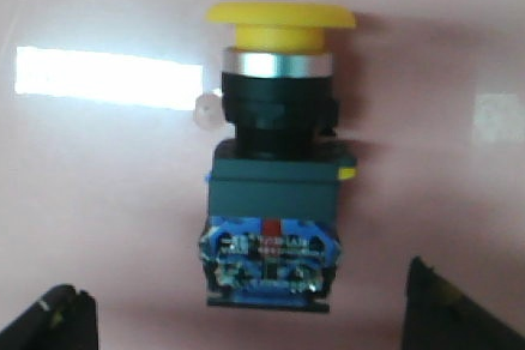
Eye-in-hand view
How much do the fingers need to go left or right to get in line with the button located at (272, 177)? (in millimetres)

right by 6 mm

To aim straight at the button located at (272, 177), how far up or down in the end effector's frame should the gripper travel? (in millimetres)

up by 15 mm

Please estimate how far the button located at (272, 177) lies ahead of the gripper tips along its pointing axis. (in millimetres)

~40 mm

